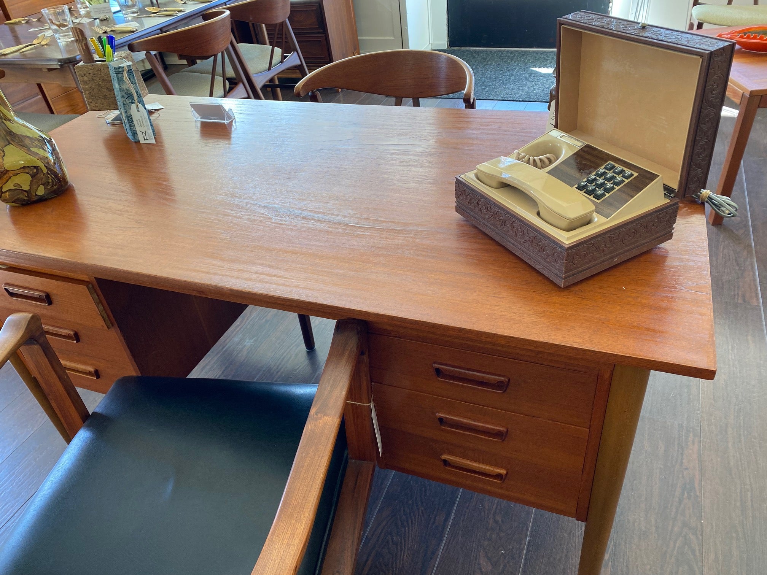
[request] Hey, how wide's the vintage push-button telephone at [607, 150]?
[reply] 27.3 cm
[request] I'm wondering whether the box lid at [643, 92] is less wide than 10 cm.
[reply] no
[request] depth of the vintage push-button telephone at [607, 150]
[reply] 102.8 cm
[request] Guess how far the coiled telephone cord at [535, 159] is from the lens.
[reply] 103.4 cm
